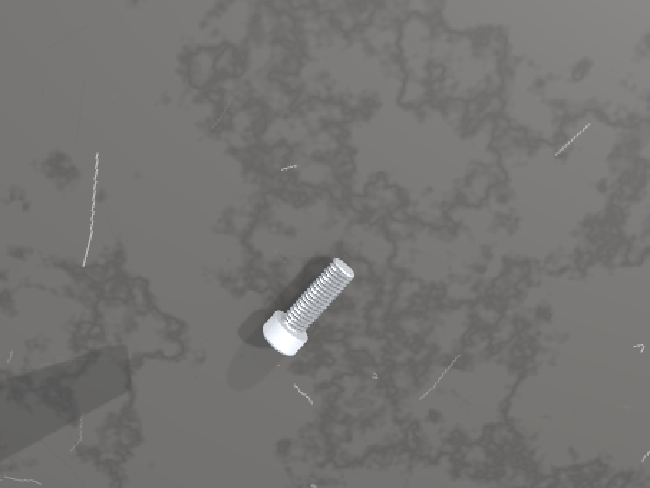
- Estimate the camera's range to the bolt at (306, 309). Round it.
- It's roughly 9 inches from the lens.
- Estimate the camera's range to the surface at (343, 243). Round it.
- It's roughly 10 inches from the lens.
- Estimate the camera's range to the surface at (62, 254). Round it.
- It's roughly 9 inches from the lens.
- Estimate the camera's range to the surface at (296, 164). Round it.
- It's roughly 9 inches from the lens.
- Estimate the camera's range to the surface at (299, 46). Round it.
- It's roughly 9 inches from the lens.
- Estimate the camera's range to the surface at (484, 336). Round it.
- It's roughly 10 inches from the lens.
